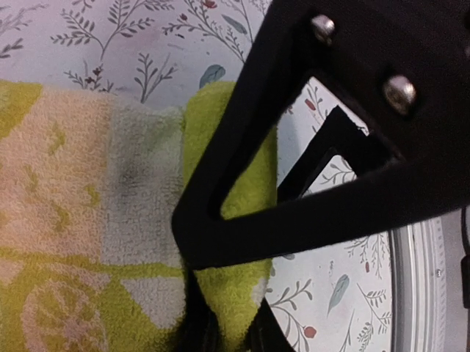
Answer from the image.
how far is the towel located at (x=93, y=163) off the gripper centerline, left or right? Round it.
5 centimeters left, approximately.

What's the depth of the towel located at (x=93, y=163) in this frame? Round it.
I'd say 8 centimeters.

For the tool to point directly at the towel located at (x=93, y=163), does it move up or down in the camera picture?
Nudge it up.

